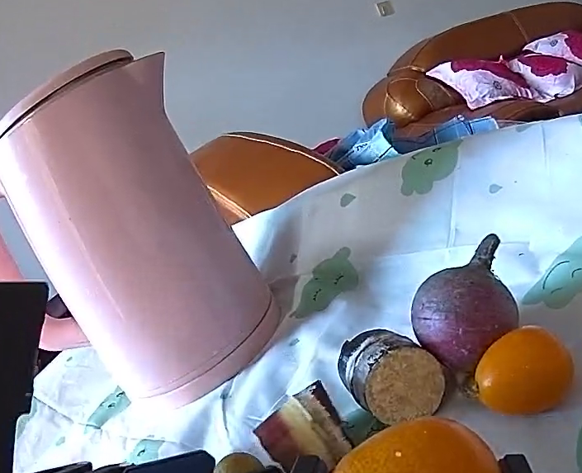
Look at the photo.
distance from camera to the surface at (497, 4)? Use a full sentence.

Looking through the camera, the surface at (497, 4) is about 2962 millimeters away.

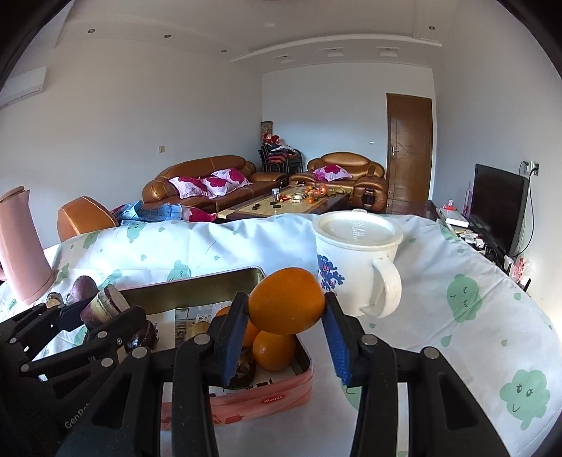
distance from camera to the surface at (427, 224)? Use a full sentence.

Looking through the camera, the surface at (427, 224) is about 310 millimeters away.

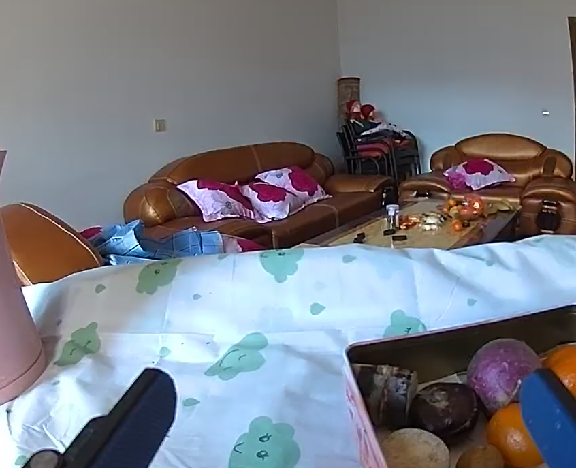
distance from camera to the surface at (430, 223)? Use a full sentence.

Looking through the camera, the surface at (430, 223) is about 1948 millimeters away.

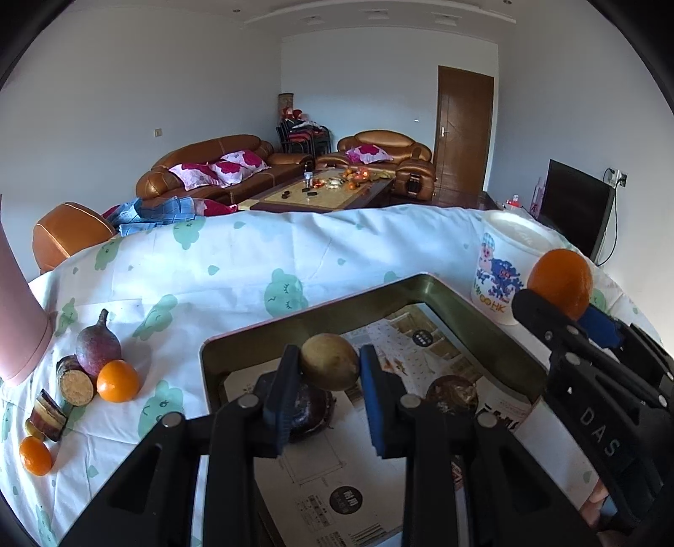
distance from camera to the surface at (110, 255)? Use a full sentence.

Looking through the camera, the surface at (110, 255) is about 250 millimeters away.

